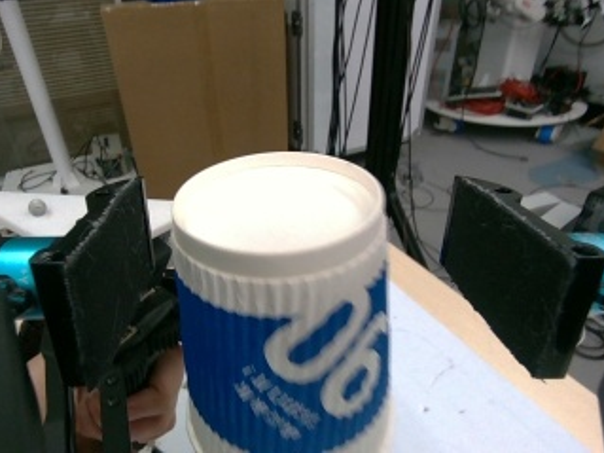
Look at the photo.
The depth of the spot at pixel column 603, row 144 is 2.22 m.
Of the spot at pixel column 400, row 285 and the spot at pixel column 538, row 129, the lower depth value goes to the spot at pixel column 400, row 285.
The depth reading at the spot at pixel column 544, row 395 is 0.42 m.
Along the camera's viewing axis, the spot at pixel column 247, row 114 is 1.81 m out.
